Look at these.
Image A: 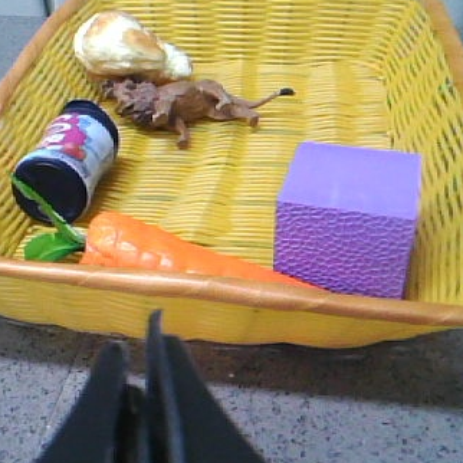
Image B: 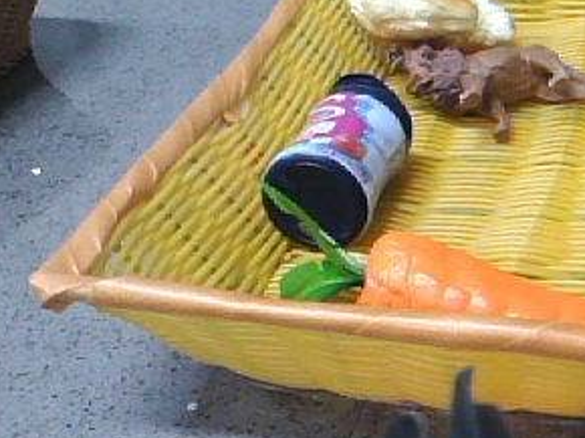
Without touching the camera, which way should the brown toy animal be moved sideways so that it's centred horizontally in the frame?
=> Left.
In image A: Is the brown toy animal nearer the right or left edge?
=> Left.
